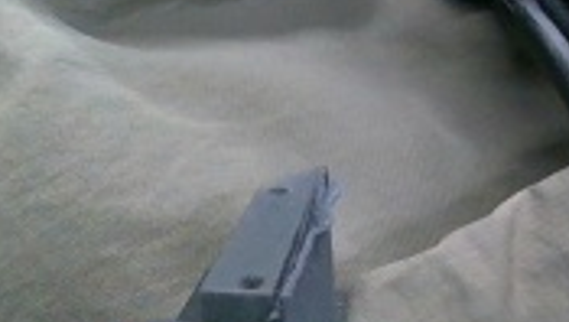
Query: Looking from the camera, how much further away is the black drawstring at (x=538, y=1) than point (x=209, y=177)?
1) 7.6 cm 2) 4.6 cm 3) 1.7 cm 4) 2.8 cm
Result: 4)
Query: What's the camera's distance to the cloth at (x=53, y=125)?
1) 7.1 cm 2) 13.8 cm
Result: 2)
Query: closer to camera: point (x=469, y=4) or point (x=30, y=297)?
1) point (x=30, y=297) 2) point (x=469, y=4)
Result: 1)
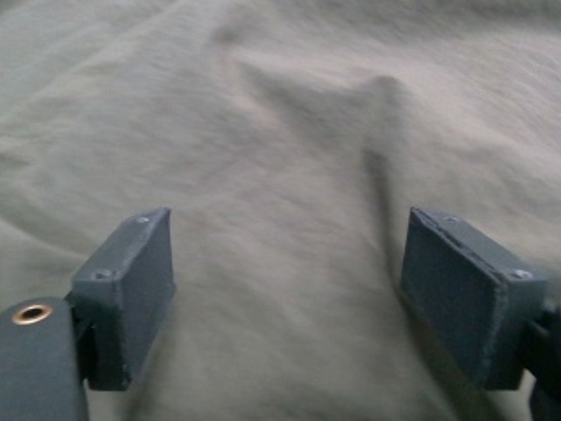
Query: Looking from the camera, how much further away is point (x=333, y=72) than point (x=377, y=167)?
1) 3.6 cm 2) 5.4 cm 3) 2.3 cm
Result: 3)
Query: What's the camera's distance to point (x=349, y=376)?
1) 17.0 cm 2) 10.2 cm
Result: 2)
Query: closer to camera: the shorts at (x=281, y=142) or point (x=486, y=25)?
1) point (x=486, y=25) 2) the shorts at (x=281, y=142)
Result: 2)
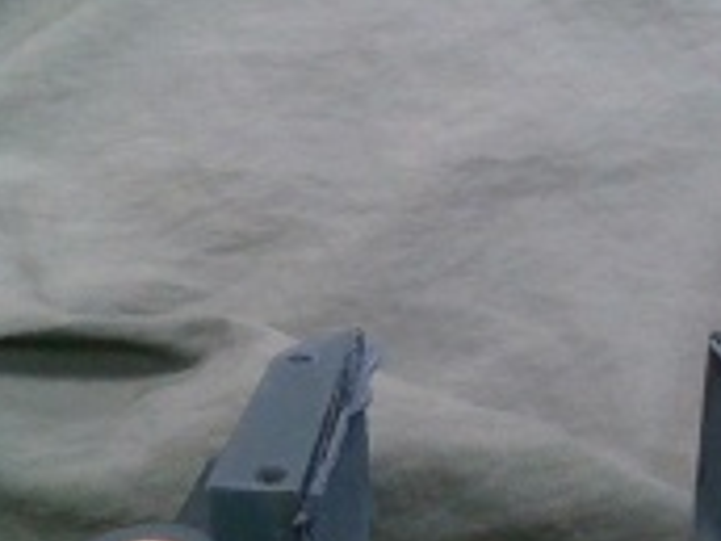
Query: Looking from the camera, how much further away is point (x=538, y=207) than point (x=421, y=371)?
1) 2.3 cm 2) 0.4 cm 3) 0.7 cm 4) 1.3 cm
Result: 1)
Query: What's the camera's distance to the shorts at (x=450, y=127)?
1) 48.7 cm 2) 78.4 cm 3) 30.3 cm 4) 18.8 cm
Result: 4)
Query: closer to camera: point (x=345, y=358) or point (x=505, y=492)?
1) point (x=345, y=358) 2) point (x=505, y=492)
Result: 1)
